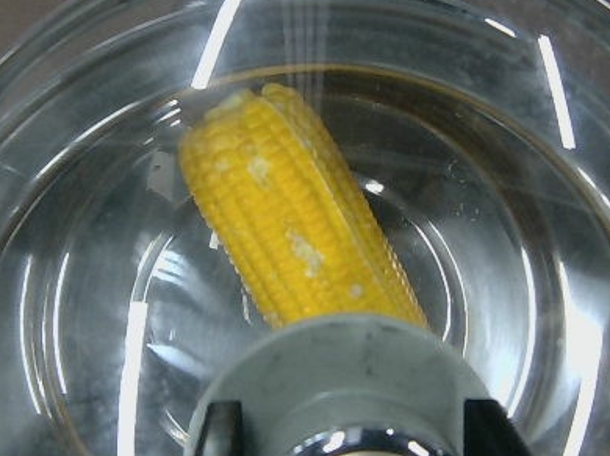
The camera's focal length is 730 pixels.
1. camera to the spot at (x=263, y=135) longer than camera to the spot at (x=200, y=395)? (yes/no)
No
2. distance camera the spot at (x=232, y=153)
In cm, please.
Approx. 22.7 centimeters
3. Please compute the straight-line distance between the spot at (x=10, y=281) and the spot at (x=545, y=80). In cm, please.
Approx. 16.4 centimeters
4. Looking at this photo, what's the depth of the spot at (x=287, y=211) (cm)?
Approx. 23.0 centimeters
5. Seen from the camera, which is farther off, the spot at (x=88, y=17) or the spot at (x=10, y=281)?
The spot at (x=10, y=281)
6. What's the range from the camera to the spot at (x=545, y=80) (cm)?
Approx. 20.4 centimeters
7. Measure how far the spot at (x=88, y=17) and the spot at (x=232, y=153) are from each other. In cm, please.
Approx. 6.3 centimeters
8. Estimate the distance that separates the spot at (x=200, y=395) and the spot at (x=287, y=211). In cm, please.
Approx. 9.7 centimeters
